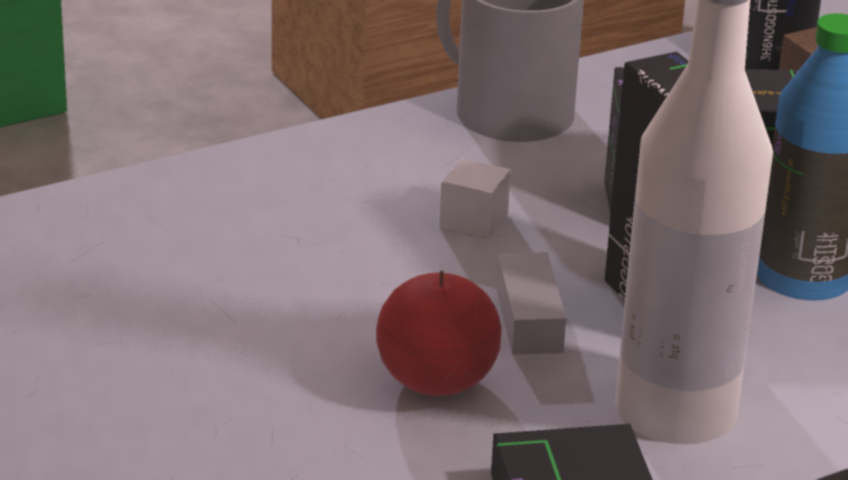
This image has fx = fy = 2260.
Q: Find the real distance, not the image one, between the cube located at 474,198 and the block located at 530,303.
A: 0.13 metres
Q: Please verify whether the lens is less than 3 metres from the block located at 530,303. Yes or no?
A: yes
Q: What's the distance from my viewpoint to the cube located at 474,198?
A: 1.55 metres
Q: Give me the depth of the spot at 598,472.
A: 1.29 metres
